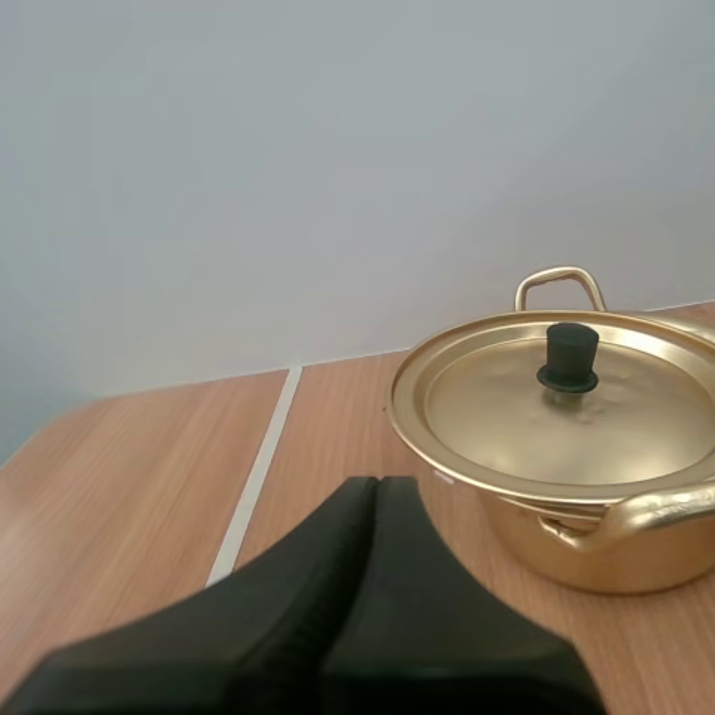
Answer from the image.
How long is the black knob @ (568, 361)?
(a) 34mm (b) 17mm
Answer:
a
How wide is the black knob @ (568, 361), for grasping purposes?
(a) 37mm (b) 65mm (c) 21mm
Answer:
c
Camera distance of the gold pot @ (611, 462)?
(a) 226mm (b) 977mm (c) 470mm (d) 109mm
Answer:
a
